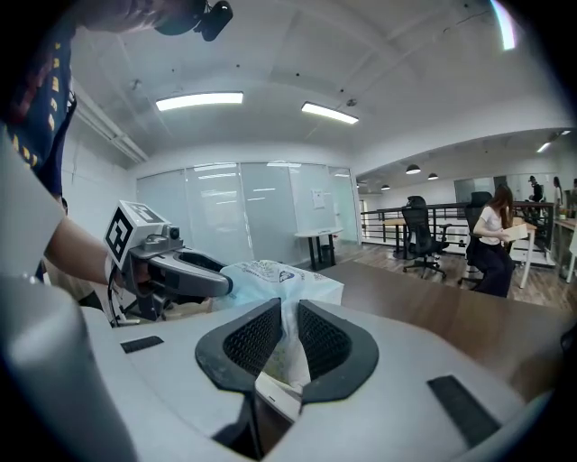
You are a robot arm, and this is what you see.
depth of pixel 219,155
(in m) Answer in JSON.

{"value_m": 2.38}

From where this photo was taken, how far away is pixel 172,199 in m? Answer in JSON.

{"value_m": 2.09}

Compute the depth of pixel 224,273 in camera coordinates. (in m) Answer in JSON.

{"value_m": 0.16}

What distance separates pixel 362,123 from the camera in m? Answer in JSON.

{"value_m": 2.88}

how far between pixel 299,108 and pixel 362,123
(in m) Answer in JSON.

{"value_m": 1.86}

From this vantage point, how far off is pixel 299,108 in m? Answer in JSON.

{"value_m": 2.42}

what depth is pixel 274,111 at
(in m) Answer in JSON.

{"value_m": 2.40}

